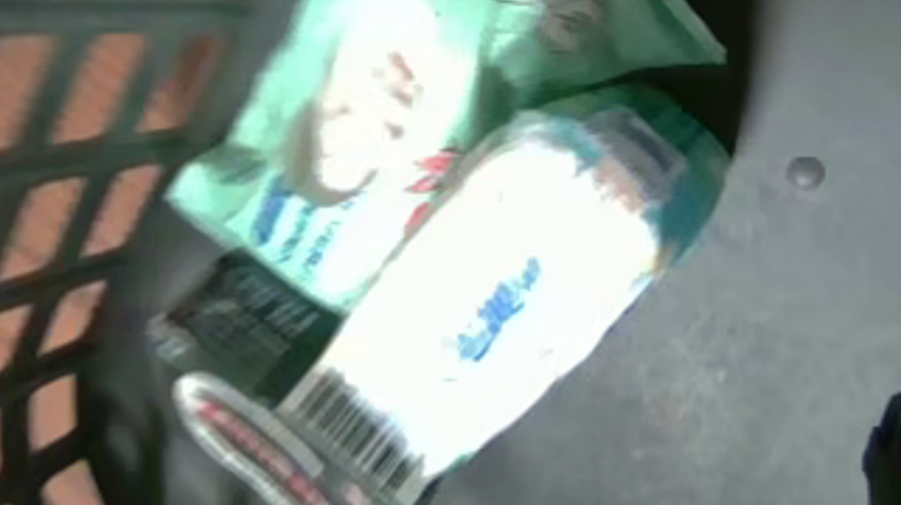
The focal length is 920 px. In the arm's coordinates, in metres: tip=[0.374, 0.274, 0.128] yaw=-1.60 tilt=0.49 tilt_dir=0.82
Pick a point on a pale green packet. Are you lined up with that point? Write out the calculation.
Pale green packet: pixel (489, 1)
Going straight down, the gripper lands at: (499, 343)
Gap right in the picture ≈ -0.014 m
Gap up in the picture ≈ 0.046 m
Picture right, in the arm's axes = (cos(yaw), sin(yaw)) = (cos(-1.60), sin(-1.60)) = (-0.029, -1.000)
Picture up, in the arm's axes = (-sin(yaw), cos(yaw)) = (1.000, -0.029)
Move = gap right · picture right + gap up · picture up = -0.014 · (-0.029, -1.000) + 0.046 · (1.000, -0.029) = (0.046, 0.013) m
Goal = tip + move = (0.374, 0.274) + (0.046, 0.013) = (0.420, 0.287) m
Distance to move = √(0.046² + 0.013²) = 0.048 m
Lined up (within 0.02 m)? 0.048 ≥ 0.02, so no
